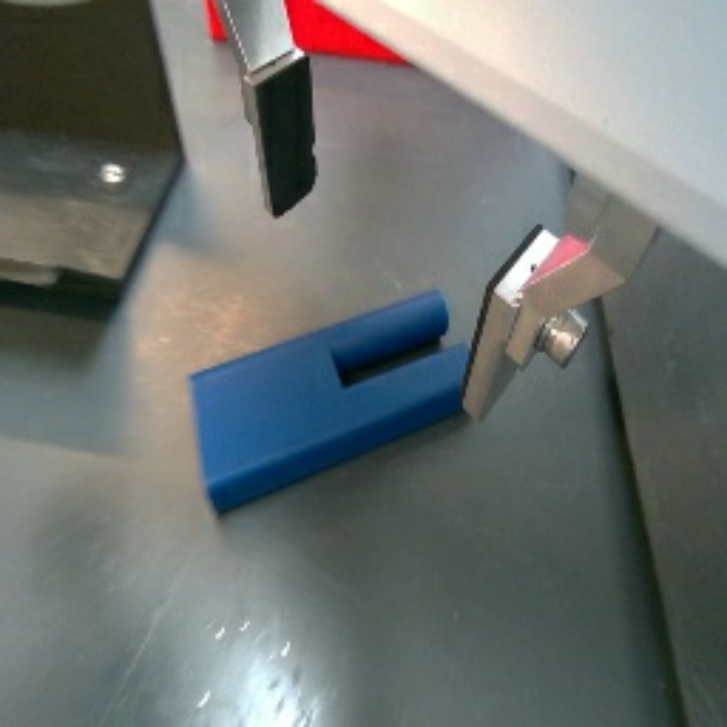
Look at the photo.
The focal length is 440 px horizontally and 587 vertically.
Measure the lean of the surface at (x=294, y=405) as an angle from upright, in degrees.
90
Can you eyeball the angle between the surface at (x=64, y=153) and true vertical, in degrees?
89
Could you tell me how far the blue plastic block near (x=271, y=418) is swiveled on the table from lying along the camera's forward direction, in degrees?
65
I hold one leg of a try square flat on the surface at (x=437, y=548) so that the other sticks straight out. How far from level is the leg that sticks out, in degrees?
90
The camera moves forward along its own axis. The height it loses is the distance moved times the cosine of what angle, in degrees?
37
